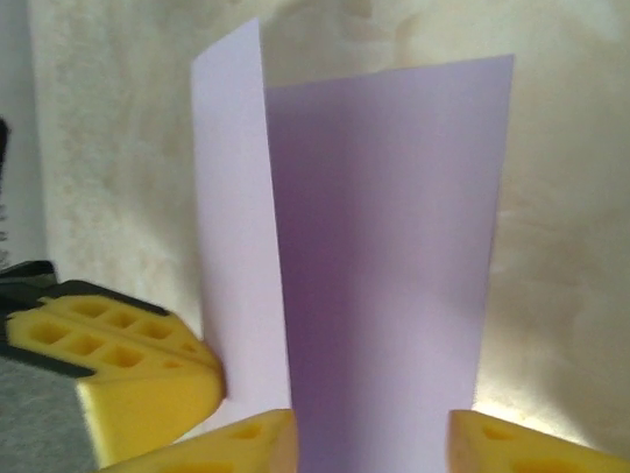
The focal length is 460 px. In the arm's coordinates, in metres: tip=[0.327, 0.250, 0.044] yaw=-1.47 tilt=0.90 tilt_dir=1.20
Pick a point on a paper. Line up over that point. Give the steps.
Paper: pixel (387, 159)
Spot straight below the gripper: (469, 392)
Offset right in the picture ≈ -0.028 m
Offset up in the picture ≈ 0.060 m
Picture right, in the arm's axes = (cos(yaw), sin(yaw)) = (cos(-1.47), sin(-1.47)) = (0.101, -0.995)
Picture up, in the arm's axes = (-sin(yaw), cos(yaw)) = (0.995, 0.101)
Move = offset right * picture right + offset up * picture up = -0.028 * (0.101, -0.995) + 0.060 * (0.995, 0.101) = (0.057, 0.034) m
Goal = tip + move = (0.327, 0.250) + (0.057, 0.034) = (0.384, 0.284) m
Length of the move = sqrt(0.057^2 + 0.034^2) = 0.066 m
Lined up already (within 0.02 m)? 0.066 >= 0.02, so no
